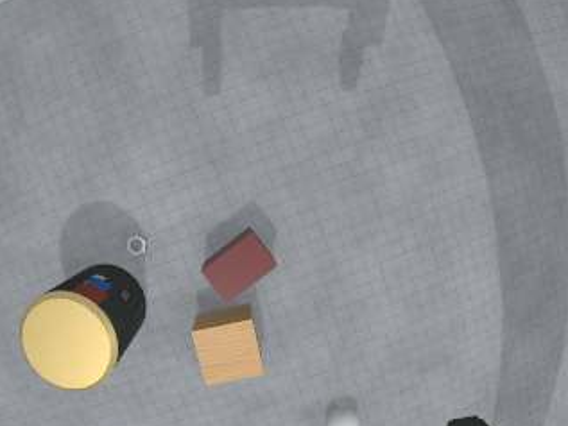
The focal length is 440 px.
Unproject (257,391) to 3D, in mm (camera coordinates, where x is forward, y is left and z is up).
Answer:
(389, 23, -166)

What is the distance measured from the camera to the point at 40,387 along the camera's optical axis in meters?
0.366

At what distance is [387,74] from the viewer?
383 mm

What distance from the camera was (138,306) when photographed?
0.340 meters

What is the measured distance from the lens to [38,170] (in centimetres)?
35.4

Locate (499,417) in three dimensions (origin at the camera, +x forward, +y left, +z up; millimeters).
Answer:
(422, -249, -223)

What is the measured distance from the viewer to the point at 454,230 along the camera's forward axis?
1.310 feet

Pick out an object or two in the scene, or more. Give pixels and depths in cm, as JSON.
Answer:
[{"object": "nut", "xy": [133, 249], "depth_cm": 36.2}, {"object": "cube", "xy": [228, 344], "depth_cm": 33.4}, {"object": "ball", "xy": [343, 425], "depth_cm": 36.9}, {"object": "can", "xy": [83, 326], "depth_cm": 26.0}, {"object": "block", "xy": [239, 265], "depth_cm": 33.3}]

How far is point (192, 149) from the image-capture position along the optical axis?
14.51 inches

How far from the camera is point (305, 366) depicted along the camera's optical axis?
15.44 inches

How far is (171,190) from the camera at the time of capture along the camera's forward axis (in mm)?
369
